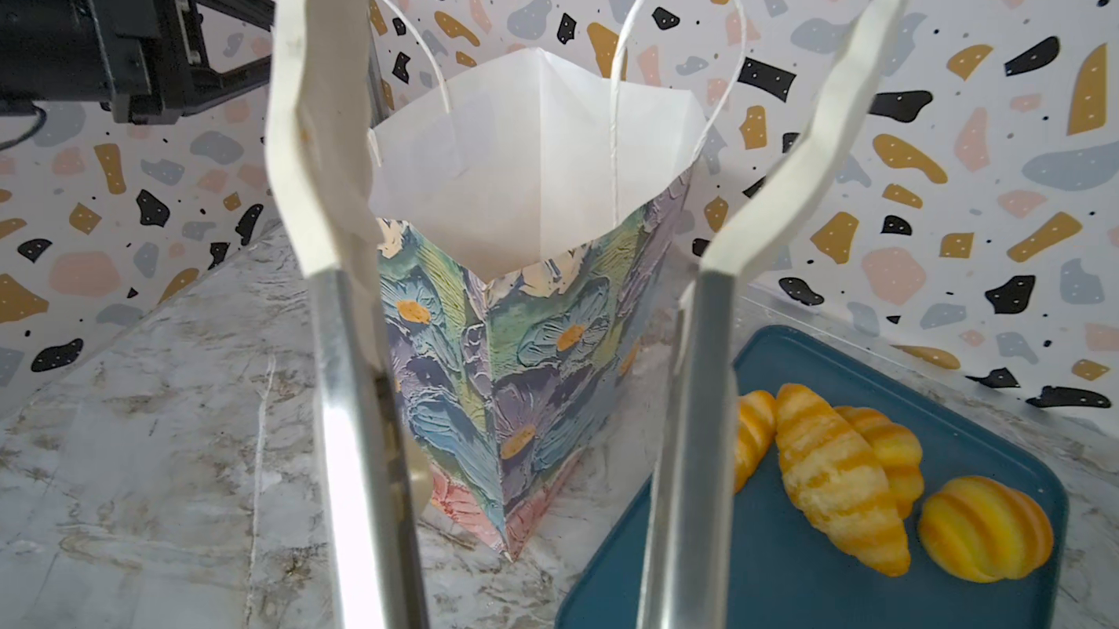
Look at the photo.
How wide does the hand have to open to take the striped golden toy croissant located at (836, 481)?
6.4 centimeters.
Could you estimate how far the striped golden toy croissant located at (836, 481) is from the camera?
37.9 centimeters.
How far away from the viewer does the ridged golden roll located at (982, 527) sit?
37.6 centimeters.
